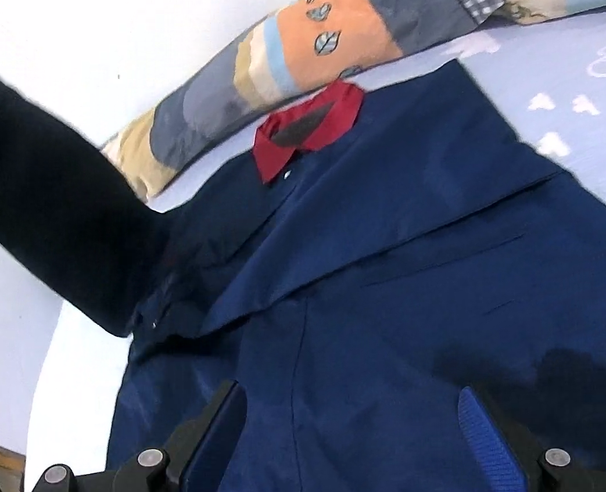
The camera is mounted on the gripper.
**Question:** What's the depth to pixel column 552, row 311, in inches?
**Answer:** 6.8 inches.

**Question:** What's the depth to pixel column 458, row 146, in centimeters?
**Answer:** 27.7 centimeters.

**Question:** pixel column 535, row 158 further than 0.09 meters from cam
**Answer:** Yes.

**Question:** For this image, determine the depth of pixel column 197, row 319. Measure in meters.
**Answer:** 0.361 meters.

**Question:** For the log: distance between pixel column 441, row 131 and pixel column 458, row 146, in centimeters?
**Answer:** 3.1 centimeters.

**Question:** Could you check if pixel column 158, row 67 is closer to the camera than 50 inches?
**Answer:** Yes.

